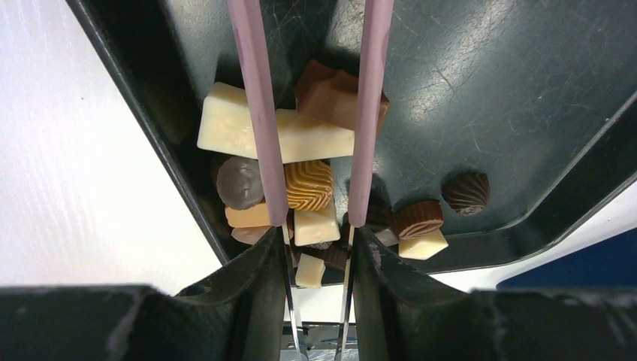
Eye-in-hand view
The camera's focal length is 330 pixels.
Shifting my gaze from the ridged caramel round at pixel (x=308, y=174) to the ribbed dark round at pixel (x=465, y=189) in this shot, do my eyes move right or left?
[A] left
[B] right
[B] right
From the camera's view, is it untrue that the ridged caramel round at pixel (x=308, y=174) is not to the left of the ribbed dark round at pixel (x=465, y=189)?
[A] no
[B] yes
[B] yes
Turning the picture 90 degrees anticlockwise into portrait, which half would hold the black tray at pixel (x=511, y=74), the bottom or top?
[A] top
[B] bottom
[A] top
